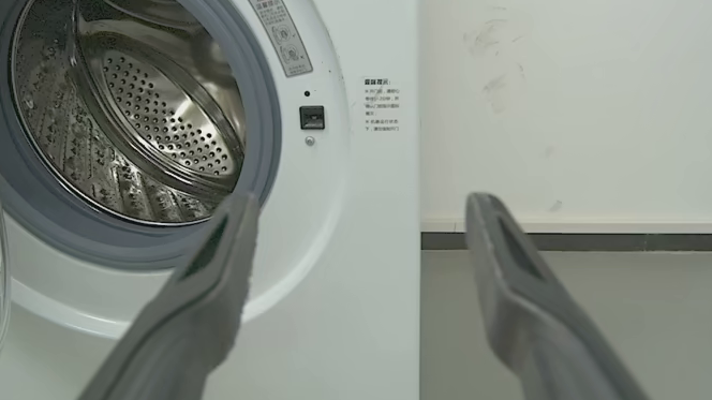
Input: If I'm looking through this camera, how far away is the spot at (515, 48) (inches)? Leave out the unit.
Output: 39.3
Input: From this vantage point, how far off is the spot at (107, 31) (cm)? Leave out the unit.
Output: 85.1
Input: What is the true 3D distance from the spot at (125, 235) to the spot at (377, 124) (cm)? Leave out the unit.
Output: 32.3
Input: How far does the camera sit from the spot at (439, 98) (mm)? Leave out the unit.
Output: 1044
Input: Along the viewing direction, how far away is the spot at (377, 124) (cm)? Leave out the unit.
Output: 46.2
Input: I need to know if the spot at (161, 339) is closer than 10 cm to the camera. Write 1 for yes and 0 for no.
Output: 1
